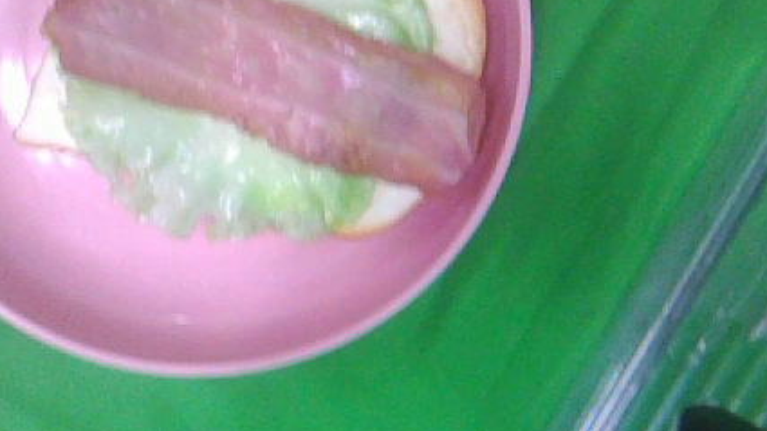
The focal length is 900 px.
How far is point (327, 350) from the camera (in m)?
0.316
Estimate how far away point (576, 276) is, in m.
0.318
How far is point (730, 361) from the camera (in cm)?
32.4
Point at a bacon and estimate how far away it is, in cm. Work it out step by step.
Position in the image: (154, 22)
Endpoints: (244, 129), (291, 4)
Span in pixels = √((291 - 244)² + (129 - 4)²) = 134 px
Physical span ≈ 4.0 cm
Distance = focal length × physical span / span in pixels = 900 × 4.0 / 134 = 26.9 cm
